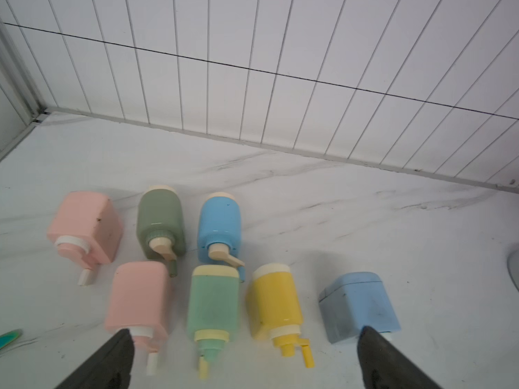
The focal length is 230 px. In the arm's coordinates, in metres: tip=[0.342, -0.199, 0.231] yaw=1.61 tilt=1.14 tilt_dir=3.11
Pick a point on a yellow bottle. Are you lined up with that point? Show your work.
Yellow bottle: at (273, 305)
Where the gripper would land, going straight down: (207, 377)
Error right in the picture ≈ 0.061 m
Error up in the picture ≈ 0.054 m
Picture right, in the arm's axes = (cos(yaw), sin(yaw)) = (cos(1.61), sin(1.61)) = (-0.039, 0.999)
Picture up, in the arm's axes = (-sin(yaw), cos(yaw)) = (-0.999, -0.039)
Move = error right × picture right + error up × picture up = 0.061 × (-0.039, 0.999) + 0.054 × (-0.999, -0.039) = (-0.056, 0.059) m
Target = tip + move = (0.342, -0.199) + (-0.056, 0.059) = (0.286, -0.140) m
Distance to move = √((-0.056)² + 0.059²) = 0.081 m
Lined up (within 0.02 m)? 0.081 ≥ 0.02, so no
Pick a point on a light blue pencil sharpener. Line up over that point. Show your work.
Light blue pencil sharpener: at (354, 302)
Where the gripper would land, going straight down: (207, 377)
Error right in the picture ≈ 0.152 m
Error up in the picture ≈ 0.060 m
Picture right, in the arm's axes = (cos(yaw), sin(yaw)) = (cos(1.61), sin(1.61)) = (-0.039, 0.999)
Picture up, in the arm's axes = (-sin(yaw), cos(yaw)) = (-0.999, -0.039)
Move = error right × picture right + error up × picture up = 0.152 × (-0.039, 0.999) + 0.060 × (-0.999, -0.039) = (-0.066, 0.150) m
Target = tip + move = (0.342, -0.199) + (-0.066, 0.150) = (0.276, -0.049) m
Distance to move = √((-0.066)² + 0.150²) = 0.164 m
Lined up already (within 0.02 m)? 0.164 ≥ 0.02, so no
